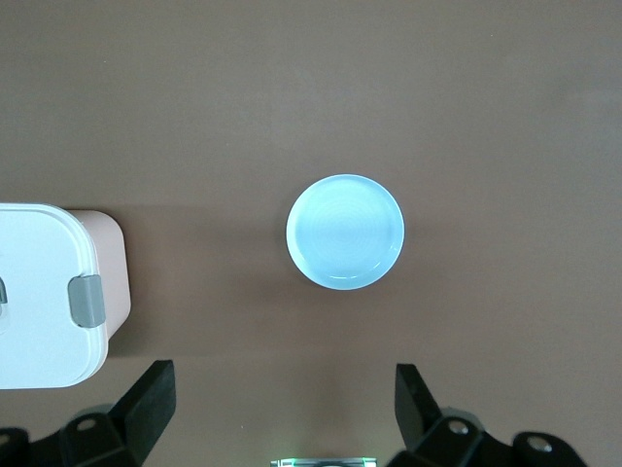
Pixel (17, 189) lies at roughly 58.6cm from the camera.
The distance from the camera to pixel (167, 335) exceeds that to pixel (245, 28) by 9.2cm.
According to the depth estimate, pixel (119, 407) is 11.6cm from the camera.
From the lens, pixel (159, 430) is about 13.5cm away.
